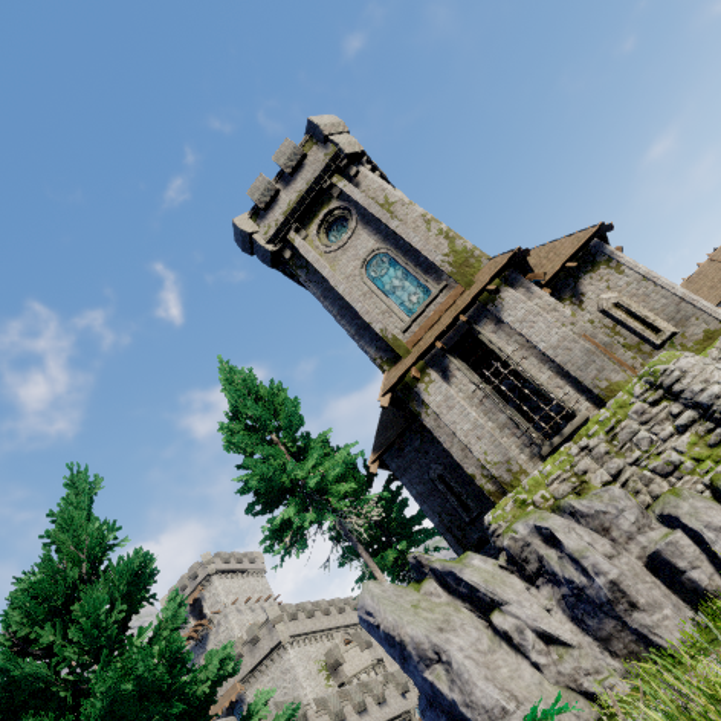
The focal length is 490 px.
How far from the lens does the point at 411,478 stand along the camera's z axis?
20.3 metres

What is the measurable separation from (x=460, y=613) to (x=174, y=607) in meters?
8.00

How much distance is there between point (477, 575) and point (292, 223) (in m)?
18.3

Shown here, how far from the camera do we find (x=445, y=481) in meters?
19.4

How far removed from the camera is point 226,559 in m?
66.7

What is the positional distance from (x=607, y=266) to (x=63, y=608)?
1946 centimetres

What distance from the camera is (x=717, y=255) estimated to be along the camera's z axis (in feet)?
114

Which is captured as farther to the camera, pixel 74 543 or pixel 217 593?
pixel 217 593

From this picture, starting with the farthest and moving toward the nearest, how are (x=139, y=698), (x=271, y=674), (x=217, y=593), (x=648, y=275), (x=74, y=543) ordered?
(x=217, y=593) → (x=271, y=674) → (x=648, y=275) → (x=74, y=543) → (x=139, y=698)

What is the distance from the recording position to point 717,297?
32.4 metres

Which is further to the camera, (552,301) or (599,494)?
(552,301)

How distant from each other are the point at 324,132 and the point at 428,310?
38.1 feet

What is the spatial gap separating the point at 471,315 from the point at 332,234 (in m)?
9.09

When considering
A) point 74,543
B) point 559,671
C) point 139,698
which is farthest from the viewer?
point 559,671

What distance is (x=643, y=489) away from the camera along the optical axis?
12585 mm

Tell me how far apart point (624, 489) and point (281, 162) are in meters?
21.4

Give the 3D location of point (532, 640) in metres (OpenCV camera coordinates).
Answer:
(4.02, 6.58, 11.17)

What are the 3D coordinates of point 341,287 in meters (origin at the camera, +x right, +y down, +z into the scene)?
(-0.85, -3.06, 21.20)

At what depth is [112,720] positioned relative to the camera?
244 inches

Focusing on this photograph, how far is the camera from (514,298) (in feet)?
55.5

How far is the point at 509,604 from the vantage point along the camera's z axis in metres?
11.8

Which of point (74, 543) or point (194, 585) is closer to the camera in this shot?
point (74, 543)

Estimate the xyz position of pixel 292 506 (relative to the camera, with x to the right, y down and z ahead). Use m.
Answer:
(-2.45, 5.24, 17.08)
